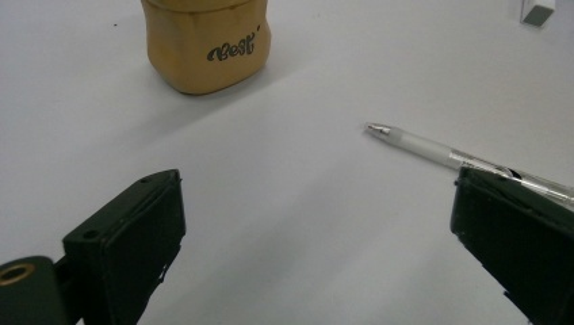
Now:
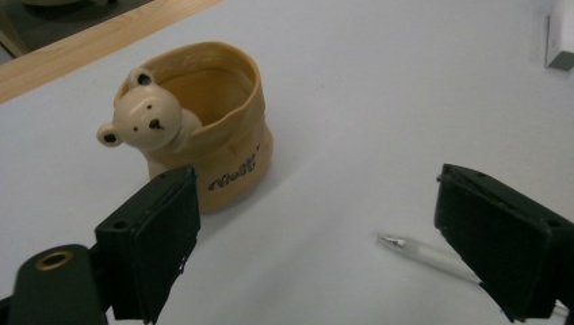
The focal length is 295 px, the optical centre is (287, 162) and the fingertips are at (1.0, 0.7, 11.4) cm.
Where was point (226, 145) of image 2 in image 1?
[231, 3]
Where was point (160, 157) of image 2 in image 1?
[159, 2]
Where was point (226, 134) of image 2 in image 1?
out of view
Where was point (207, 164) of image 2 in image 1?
[209, 23]
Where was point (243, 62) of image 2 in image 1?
out of view
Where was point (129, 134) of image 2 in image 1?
out of view
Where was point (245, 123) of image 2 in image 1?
out of view
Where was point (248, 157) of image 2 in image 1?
[248, 34]
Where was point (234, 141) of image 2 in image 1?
[238, 1]
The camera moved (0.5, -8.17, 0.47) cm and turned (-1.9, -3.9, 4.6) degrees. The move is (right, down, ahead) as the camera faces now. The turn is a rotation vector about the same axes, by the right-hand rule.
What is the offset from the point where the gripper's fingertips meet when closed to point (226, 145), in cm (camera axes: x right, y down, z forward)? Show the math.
Match in image 1: (231, 3)
Lens distortion: small
Corrected for the turn = (231, 3) rotated by (1.9, 3.9, -4.6) degrees = (238, -4)
Disparity in y = -4 − 145 = -149 px
Pixels from centre = -4 − 162 = -166 px
Depth = (focal length × move down − pixels from centre × move ahead) ÷ disparity = (295 × (-8.17) − (-166) × 0.47) ÷ (-149) = (-2410.15 − (-78.02)) ÷ (-149) = -2332.13 ÷ (-149) = 15.7 cm
Right of the camera = (x − centre x) × depth ÷ focal length = (226 − 287) × 15.7 ÷ 295 = -3.2 cm
Down from the camera = (y − centre y) × depth ÷ focal length = (145 − 162) × 15.7 ÷ 295 = -0.9 cm
Offset = (right, down, depth) − fingertips = (-3.2, -0.9, 15.7) − (1.0, 0.7, 11.4) = (-4.2, -1.6, 4.3) cm
Between the fingers? no
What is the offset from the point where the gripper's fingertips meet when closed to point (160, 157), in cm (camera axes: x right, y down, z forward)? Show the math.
Match in image 1: (159, 2)
Lens distortion: small
Corrected for the turn = (159, 2) rotated by (1.9, 3.9, -4.6) degrees = (168, 4)
Disparity in y = 4 − 157 = -153 px
Pixels from centre = 4 − 162 = -158 px
Depth = (focal length × move down − pixels from centre × move ahead) ÷ disparity = (295 × (-8.17) − (-158) × 0.47) ÷ (-153) = (-2410.15 − (-74.26)) ÷ (-153) = -2335.89 ÷ (-153) = 15.3 cm
Right of the camera = (x − centre x) × depth ÷ focal length = (160 − 287) × 15.3 ÷ 295 = -6.6 cm
Down from the camera = (y − centre y) × depth ÷ focal length = (157 − 162) × 15.3 ÷ 295 = -0.3 cm
Offset = (right, down, depth) − fingertips = (-6.6, -0.3, 15.3) − (1.0, 0.7, 11.4) = (-7.6, -1.0, 3.9) cm
Between the fingers? no
